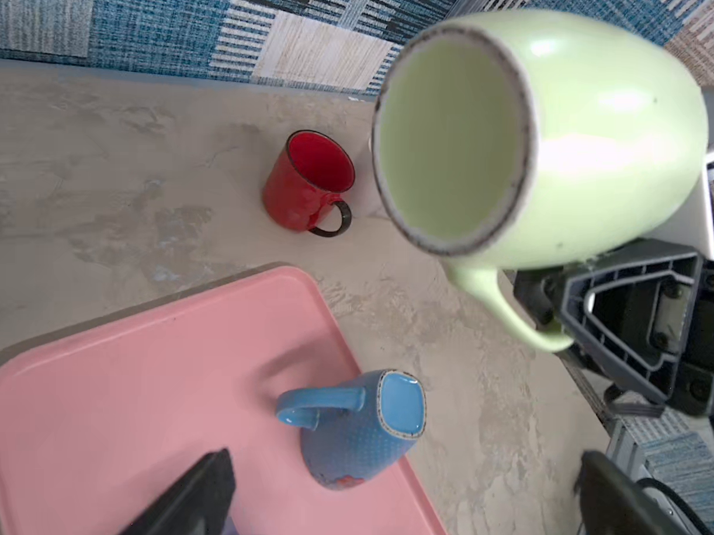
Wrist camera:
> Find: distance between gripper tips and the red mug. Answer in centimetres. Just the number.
35.8
